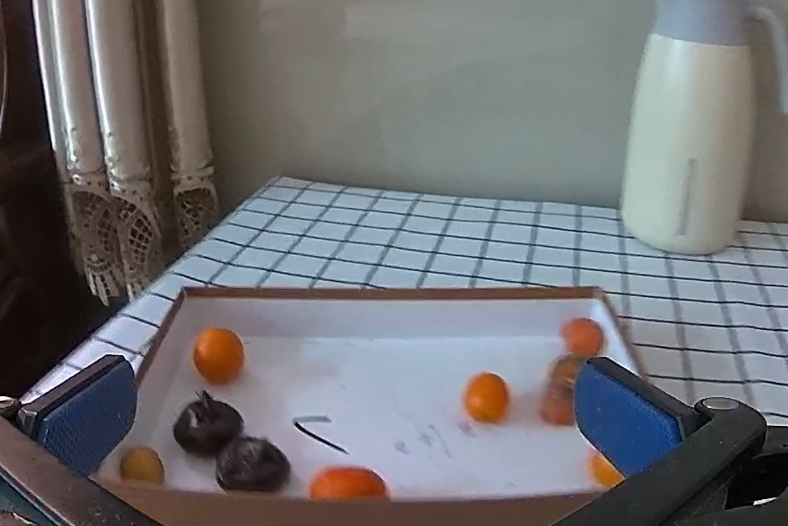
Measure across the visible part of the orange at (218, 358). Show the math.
Actual span ≈ 3.9 cm
Edges: (218, 328), (218, 383)
Span in pixels = 383 - 328 = 55 px
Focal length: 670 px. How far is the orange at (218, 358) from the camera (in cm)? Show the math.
Distance from the camera = focal length · actual span / span in pixels = 670 · 3.9 / 55 = 47.5 cm
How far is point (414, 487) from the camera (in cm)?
37.2
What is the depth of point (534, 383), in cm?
45.6
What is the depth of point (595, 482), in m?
0.361
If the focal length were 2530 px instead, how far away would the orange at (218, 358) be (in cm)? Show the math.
Distance from the camera = focal length · actual span / span in pixels = 2530 · 3.9 / 55 = 179.4 cm
